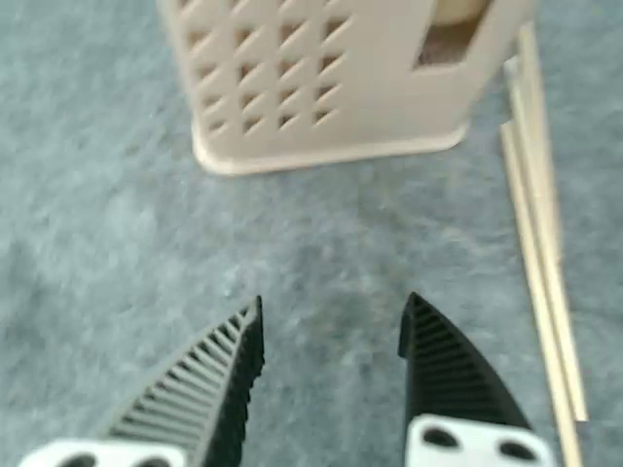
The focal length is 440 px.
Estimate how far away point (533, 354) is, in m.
0.19
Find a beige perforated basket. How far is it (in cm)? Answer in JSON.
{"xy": [297, 83], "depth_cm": 17.3}
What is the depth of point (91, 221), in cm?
20.8
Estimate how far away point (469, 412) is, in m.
0.08
